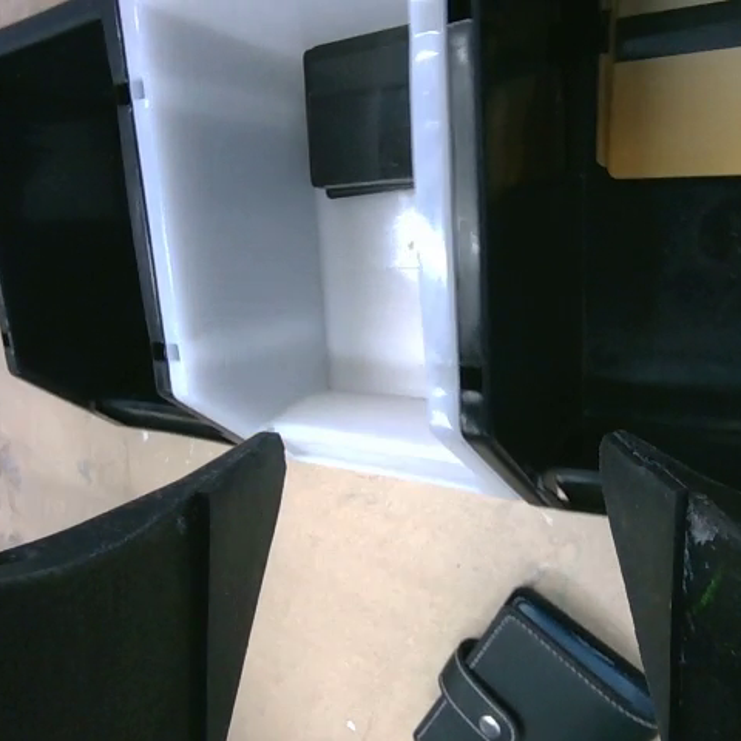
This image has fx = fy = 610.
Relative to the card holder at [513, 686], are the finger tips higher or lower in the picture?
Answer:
The finger tips are higher in the picture.
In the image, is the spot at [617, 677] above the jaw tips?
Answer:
No.
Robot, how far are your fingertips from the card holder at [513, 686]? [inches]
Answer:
The gap is 5.9 inches.
